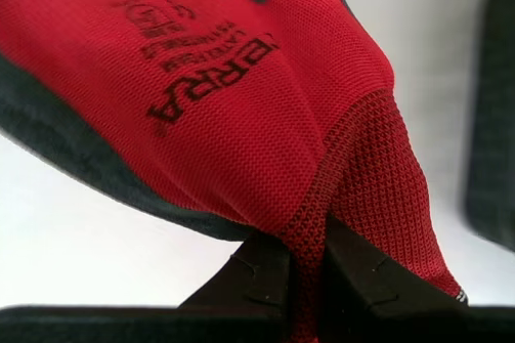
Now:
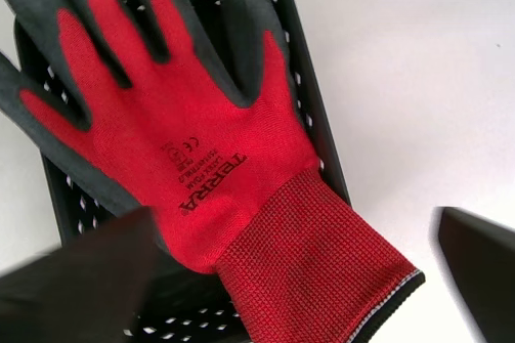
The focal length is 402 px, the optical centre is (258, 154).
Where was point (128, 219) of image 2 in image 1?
on the gripper
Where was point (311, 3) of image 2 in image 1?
out of view
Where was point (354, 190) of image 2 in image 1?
out of view
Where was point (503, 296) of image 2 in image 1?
on the gripper
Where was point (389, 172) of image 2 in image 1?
out of view
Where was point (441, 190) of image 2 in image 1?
out of view
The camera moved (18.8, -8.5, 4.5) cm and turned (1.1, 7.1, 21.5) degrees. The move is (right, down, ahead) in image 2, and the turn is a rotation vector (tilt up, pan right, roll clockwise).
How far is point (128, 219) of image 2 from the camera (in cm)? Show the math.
In image 1: it moves with the camera, so can't triangulate
Estimated depth ≈ 9.3 cm
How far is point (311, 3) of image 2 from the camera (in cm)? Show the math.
In image 1: out of view, so can't triangulate
Estimated depth ≈ 27.8 cm
